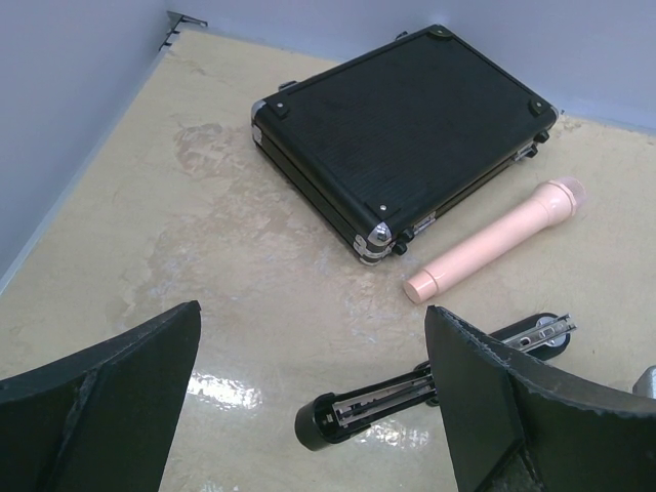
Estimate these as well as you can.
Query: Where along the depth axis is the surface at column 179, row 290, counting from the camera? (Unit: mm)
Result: 367 mm
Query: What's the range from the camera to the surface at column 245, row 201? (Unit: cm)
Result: 42.3 cm
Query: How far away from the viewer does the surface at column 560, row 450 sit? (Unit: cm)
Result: 6.3 cm
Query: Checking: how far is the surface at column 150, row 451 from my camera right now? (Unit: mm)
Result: 106 mm
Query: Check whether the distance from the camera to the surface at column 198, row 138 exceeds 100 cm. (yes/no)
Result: No
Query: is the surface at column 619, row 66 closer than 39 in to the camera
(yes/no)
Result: Yes
